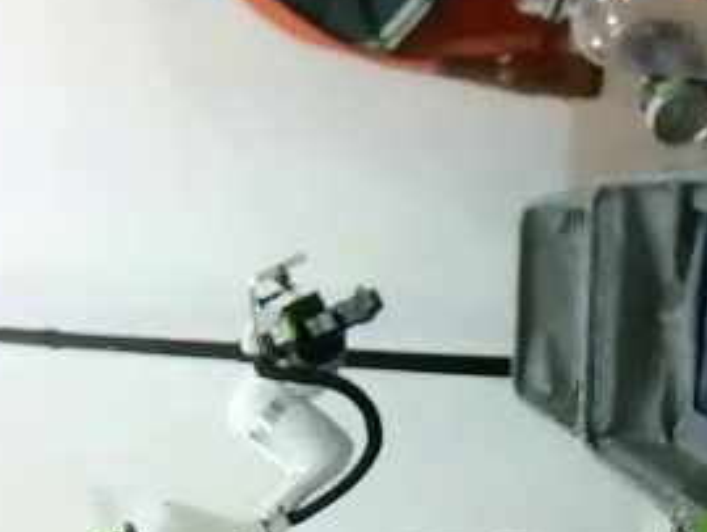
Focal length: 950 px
### The surface at [349, 140] and the surface at [40, 69]: distance? Use a full sentence.
distance from the surface at [349, 140] to the surface at [40, 69] is roughly 0.54 metres

### what depth is the surface at [485, 389] at
Use a full sentence.
Measured from the camera, the surface at [485, 389] is 1.58 metres away.

### From the camera, how far is the surface at [40, 69]? Use a full sentence.
Looking through the camera, the surface at [40, 69] is about 1.53 metres away.

### Depth estimate for the surface at [349, 140], please. Use a full sentence.
The surface at [349, 140] sits 1.53 metres from the camera.

### I'd like to know the distance between the surface at [394, 224] and the surface at [485, 389]. Use a full sentence.
distance from the surface at [394, 224] to the surface at [485, 389] is roughly 0.32 metres

### What distance is there between the surface at [504, 203] and the surface at [24, 98]? Use a full sentence.
Measured point to point, the surface at [504, 203] and the surface at [24, 98] are 0.82 metres apart.

### At what distance from the camera does the surface at [24, 98] appear? Use a full sentence.
Looking through the camera, the surface at [24, 98] is about 1.53 metres away.

### Camera distance of the surface at [394, 224]? Use a full sentence.
The scene depth at the surface at [394, 224] is 1.55 metres.

